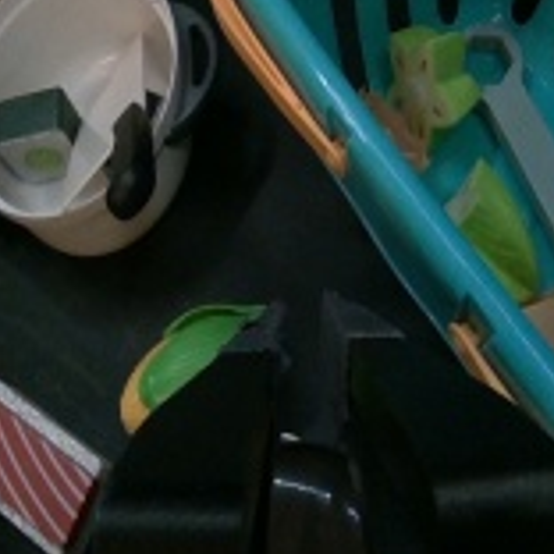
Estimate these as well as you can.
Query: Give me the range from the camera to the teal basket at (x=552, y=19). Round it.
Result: 28 cm
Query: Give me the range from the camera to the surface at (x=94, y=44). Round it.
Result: 31 cm
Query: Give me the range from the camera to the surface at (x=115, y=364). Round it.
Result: 28 cm
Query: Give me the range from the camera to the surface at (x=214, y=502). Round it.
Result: 7 cm
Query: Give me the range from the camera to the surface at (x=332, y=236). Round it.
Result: 28 cm
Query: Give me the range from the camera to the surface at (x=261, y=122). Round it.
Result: 31 cm
